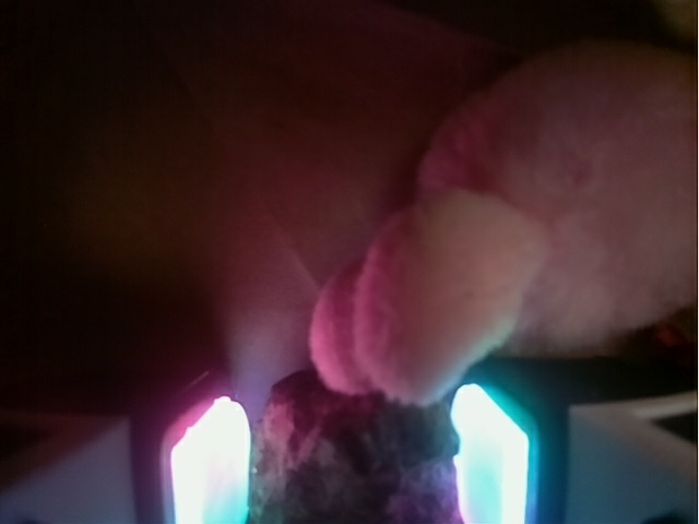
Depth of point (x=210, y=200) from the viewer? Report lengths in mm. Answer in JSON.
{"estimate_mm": 67}

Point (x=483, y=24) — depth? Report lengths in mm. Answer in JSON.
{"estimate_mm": 63}

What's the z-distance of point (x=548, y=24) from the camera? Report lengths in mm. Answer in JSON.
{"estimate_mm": 63}

